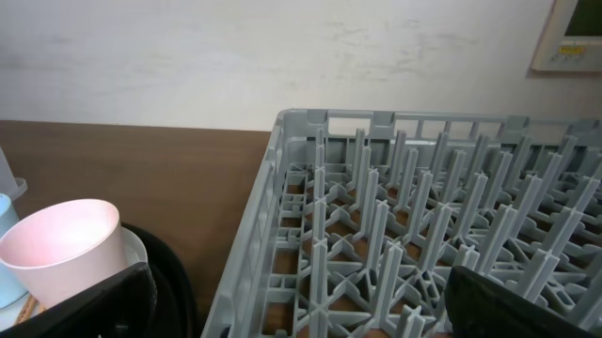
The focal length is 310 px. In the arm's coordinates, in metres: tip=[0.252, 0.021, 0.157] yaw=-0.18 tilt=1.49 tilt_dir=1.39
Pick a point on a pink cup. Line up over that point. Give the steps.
Pink cup: pixel (61, 247)
Spot straight below the gripper: below the picture
Offset right in the picture: about -0.204 m
Offset up in the picture: about 0.126 m
Picture right, in the arm's axes = (cos(yaw), sin(yaw)) = (cos(-0.18), sin(-0.18)) = (0.984, -0.179)
Picture up, in the arm's axes = (-sin(yaw), cos(yaw)) = (0.179, 0.984)
Move = offset right * picture right + offset up * picture up = -0.204 * (0.984, -0.179) + 0.126 * (0.179, 0.984) = (-0.178, 0.160) m
New position = tip + move = (0.252, 0.021) + (-0.178, 0.160) = (0.074, 0.181) m
Length of the move = sqrt((-0.178)^2 + 0.160^2) = 0.239 m
Lined up already (within 0.02 m)? 0.239 >= 0.02, so no
